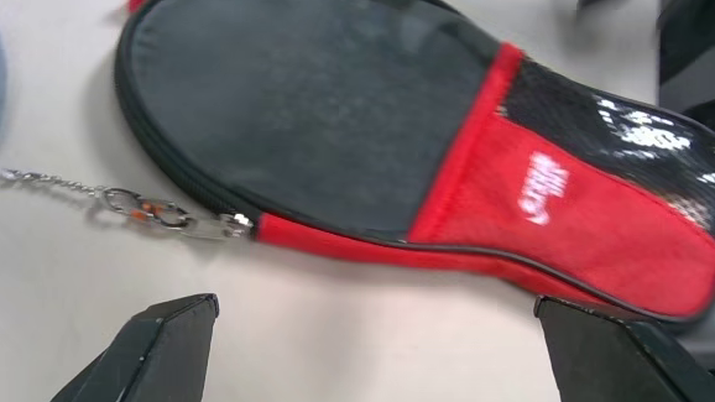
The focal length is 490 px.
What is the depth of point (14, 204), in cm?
17.4
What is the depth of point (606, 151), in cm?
21.6
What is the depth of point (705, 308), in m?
0.182
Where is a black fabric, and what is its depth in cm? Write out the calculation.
Position in the image: (316, 90)
Edges: (150, 4), (444, 152)
Size in the image = sqrt((444 - 150)^2 + (152 - 4)^2) = 329 px
Real size ≈ 14.0 cm
Distance = focal length * real size / size in the image = 490 * 14.0 / 329 = 20.9 cm
